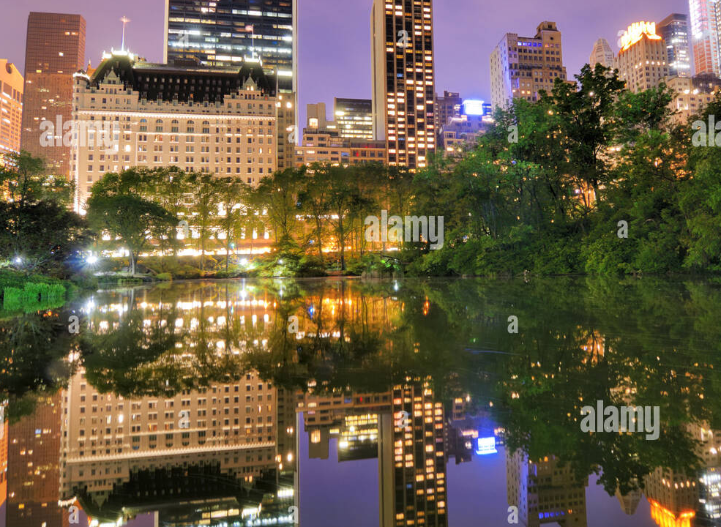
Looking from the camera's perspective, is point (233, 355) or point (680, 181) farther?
point (680, 181)

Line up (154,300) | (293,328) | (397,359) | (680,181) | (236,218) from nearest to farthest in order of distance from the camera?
(397,359) → (293,328) → (154,300) → (680,181) → (236,218)

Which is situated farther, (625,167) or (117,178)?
(117,178)

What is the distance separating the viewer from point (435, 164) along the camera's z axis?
127ft

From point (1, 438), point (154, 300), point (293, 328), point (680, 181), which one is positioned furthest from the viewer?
point (680, 181)

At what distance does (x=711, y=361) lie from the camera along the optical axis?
4558 millimetres

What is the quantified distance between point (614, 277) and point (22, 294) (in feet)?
82.0

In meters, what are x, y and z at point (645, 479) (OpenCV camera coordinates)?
(1.43, 1.08, 2.28)

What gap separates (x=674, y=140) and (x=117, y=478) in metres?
27.9

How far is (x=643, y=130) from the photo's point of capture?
26707 mm

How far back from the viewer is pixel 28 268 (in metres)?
22.5

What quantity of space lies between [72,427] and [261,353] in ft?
9.14

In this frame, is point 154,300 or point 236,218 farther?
point 236,218

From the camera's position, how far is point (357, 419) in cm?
358

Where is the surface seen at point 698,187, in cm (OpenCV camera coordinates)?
(1496, -339, 1993)

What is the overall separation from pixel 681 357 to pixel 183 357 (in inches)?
229

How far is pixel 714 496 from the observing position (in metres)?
2.03

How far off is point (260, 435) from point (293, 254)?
45.8m

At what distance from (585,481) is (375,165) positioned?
48139 mm

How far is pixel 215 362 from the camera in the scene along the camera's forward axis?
19.2ft

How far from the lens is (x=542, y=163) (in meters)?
29.1

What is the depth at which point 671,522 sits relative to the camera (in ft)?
6.23

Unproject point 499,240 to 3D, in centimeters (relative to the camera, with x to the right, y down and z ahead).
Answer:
(945, -157, 3170)
